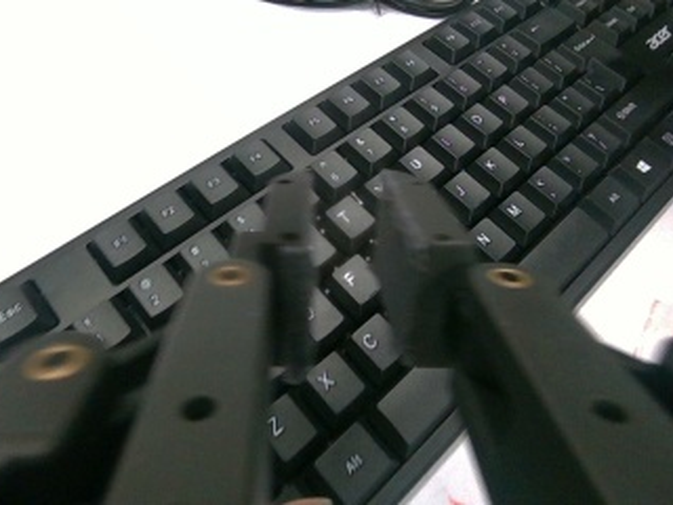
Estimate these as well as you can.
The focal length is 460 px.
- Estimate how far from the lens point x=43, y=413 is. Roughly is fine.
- 0.05 m
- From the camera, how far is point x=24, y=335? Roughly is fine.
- 0.13 m
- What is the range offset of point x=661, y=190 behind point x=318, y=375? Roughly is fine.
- 0.06 m
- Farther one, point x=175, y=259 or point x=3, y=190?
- Point x=3, y=190
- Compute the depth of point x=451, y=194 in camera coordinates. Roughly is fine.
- 0.17 m
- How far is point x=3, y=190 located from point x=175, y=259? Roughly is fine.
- 0.09 m
